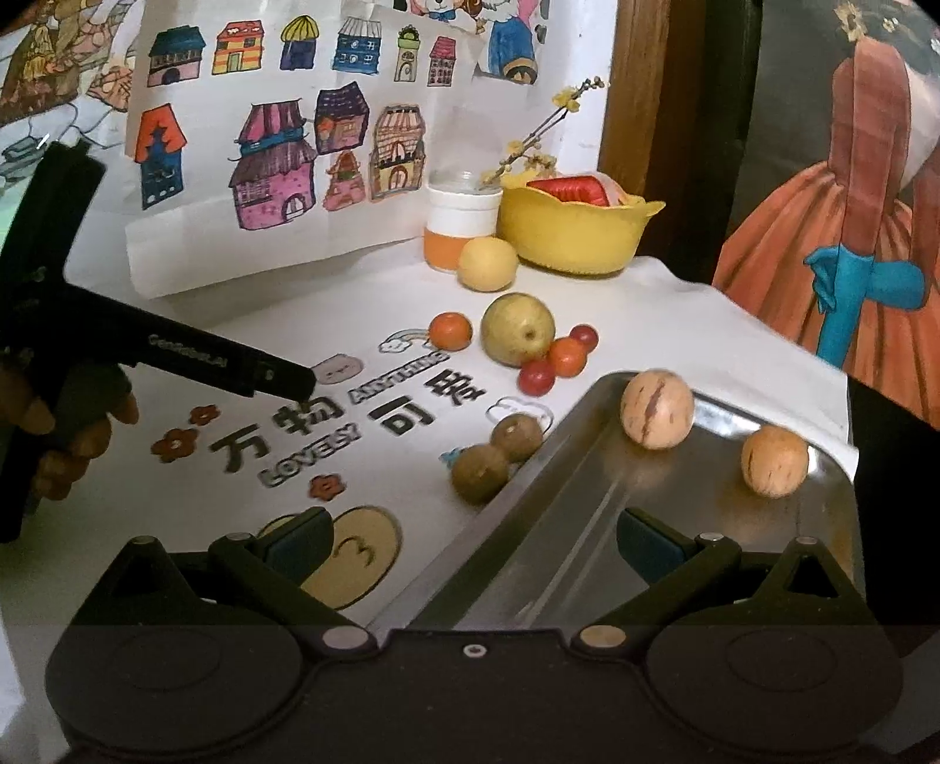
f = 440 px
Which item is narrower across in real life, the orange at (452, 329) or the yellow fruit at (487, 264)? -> The orange
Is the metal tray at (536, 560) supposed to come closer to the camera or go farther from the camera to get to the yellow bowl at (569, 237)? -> Farther
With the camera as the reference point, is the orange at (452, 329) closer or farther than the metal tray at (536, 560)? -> Farther
